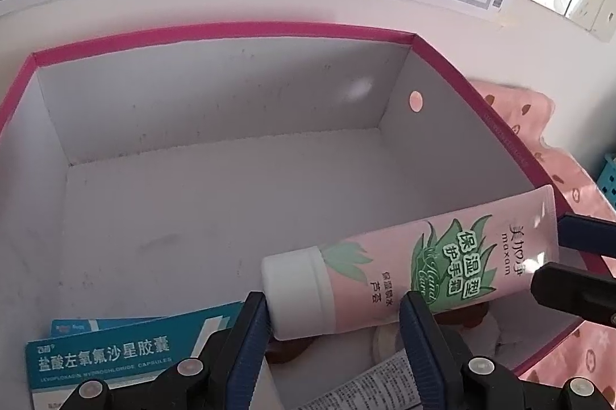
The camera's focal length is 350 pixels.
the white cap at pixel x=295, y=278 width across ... 2.2 centimeters
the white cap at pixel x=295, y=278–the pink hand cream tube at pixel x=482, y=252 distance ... 7.6 centimeters
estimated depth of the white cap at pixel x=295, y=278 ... 11.5 centimeters
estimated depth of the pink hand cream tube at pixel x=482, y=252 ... 13.4 centimeters
